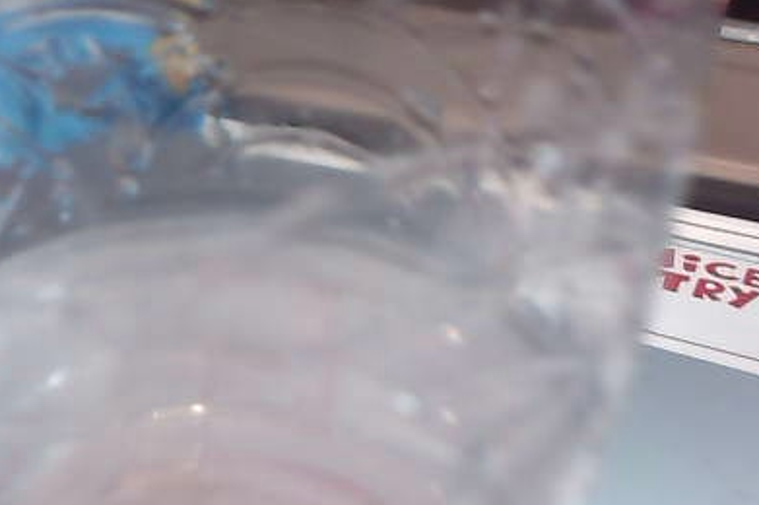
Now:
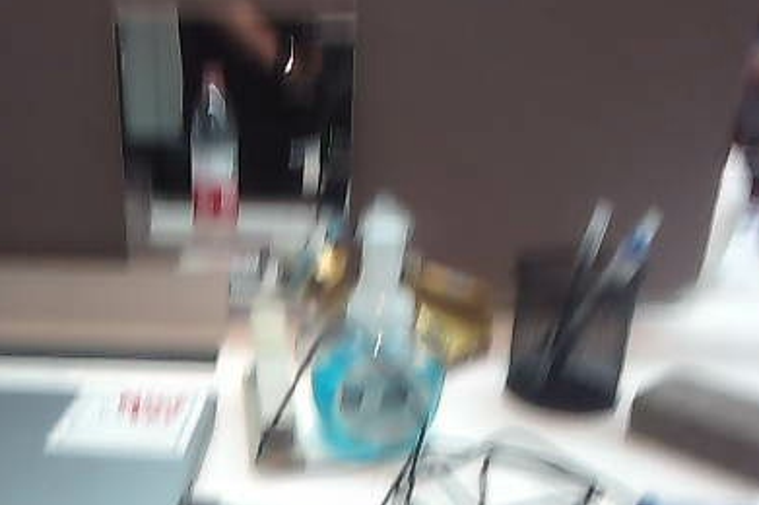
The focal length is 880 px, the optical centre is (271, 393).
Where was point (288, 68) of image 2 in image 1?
out of view
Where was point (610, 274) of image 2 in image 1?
out of view
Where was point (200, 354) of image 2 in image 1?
[738, 188]
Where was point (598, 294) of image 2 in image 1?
out of view
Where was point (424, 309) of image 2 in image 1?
out of view
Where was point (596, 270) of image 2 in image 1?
out of view
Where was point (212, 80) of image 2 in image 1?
out of view
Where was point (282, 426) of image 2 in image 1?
out of view
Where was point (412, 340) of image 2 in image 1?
out of view
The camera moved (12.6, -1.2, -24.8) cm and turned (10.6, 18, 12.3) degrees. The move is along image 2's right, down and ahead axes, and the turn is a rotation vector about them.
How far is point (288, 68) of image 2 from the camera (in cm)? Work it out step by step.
Match in image 1: out of view, so can't triangulate
Estimated depth ≈ 73.1 cm
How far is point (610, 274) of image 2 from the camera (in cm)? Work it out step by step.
Match in image 1: out of view, so can't triangulate
Estimated depth ≈ 61.1 cm
